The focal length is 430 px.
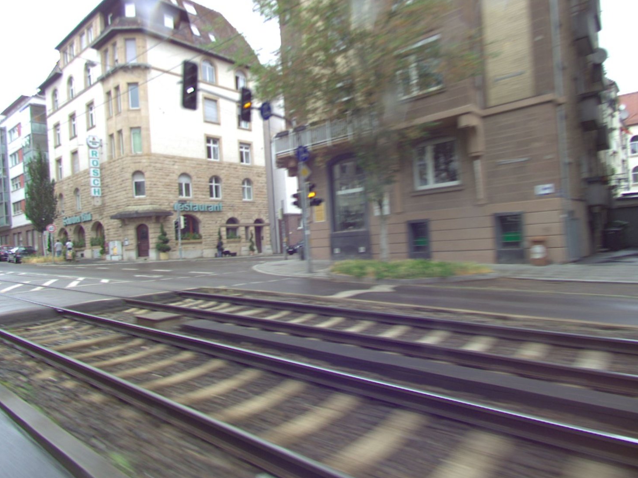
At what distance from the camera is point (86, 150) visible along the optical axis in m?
35.8

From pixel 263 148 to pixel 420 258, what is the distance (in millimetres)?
30930

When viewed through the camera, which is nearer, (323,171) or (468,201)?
(468,201)

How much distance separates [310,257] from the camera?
18.0 m

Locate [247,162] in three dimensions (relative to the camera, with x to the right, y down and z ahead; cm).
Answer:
(-662, -686, 3948)

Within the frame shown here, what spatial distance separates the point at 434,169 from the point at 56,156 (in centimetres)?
3834

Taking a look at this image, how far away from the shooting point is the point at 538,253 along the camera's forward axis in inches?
557

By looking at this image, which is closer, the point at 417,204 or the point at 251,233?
the point at 417,204

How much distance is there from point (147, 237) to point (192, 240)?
376 cm

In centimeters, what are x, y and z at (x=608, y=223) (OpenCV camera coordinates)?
(1384, -75, 2189)

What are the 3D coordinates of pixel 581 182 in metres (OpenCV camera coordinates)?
(9.74, -2.04, 16.94)

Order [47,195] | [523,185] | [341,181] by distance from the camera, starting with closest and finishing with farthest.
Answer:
[523,185], [341,181], [47,195]

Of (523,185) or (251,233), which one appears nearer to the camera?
(523,185)

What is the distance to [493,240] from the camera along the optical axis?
1545 centimetres

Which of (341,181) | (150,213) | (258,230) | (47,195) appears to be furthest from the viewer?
(258,230)

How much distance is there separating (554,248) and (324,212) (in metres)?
9.33

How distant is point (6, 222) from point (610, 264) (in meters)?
61.1

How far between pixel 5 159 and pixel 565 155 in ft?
191

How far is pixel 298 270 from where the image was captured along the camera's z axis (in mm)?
14098

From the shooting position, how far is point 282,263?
53.2 feet

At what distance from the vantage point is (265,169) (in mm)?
41273

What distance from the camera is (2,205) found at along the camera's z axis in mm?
49398

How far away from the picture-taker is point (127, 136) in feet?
103
